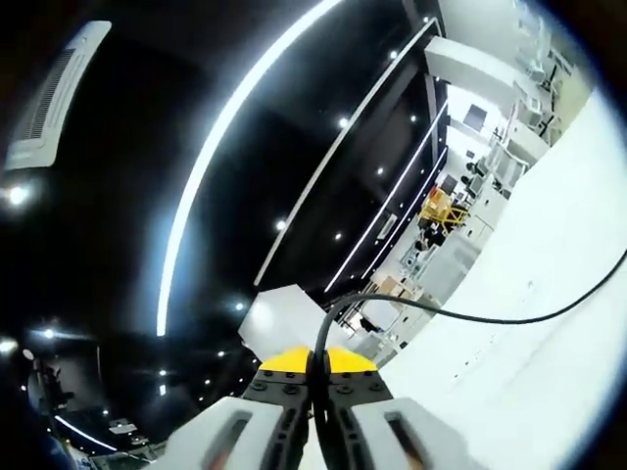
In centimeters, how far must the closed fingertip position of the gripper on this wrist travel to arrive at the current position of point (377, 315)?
240.2

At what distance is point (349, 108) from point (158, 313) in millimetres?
3766

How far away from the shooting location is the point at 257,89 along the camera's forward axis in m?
1.57

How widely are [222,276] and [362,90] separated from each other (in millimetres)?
3624

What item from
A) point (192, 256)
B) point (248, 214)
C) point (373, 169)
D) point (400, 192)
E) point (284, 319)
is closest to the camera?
point (192, 256)

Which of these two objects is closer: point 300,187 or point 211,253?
point 211,253

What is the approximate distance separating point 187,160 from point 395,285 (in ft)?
10.46

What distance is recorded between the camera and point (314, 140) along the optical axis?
2593 millimetres

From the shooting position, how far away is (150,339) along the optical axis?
233.6 centimetres

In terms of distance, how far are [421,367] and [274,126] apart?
2.49 meters

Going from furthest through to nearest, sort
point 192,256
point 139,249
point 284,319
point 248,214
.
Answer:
point 284,319
point 248,214
point 192,256
point 139,249

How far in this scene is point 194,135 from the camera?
1490mm

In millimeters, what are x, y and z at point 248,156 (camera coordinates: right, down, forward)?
(-772, -1052, 2089)

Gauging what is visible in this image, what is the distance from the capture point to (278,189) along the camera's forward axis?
108.09 inches

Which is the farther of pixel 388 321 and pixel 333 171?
pixel 333 171

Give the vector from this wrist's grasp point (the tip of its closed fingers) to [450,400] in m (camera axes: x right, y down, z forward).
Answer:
(0.228, 0.217, 0.106)

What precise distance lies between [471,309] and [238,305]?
335.5cm

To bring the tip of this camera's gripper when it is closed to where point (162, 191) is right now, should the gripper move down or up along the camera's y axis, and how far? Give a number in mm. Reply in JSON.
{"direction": "up", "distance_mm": 624}

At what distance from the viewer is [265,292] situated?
3.30 metres

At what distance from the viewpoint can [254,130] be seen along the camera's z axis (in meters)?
1.91

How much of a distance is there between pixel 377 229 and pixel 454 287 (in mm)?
4220

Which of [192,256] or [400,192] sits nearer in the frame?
[192,256]

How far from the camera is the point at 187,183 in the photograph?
138.9cm

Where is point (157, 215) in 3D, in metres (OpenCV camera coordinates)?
(-1.659, -0.343, 1.667)

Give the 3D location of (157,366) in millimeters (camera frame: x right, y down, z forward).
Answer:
(-3106, 2305, 2628)

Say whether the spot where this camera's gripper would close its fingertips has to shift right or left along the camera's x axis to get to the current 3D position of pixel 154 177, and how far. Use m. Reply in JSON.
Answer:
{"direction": "left", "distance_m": 1.549}

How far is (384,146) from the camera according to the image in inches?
142.94
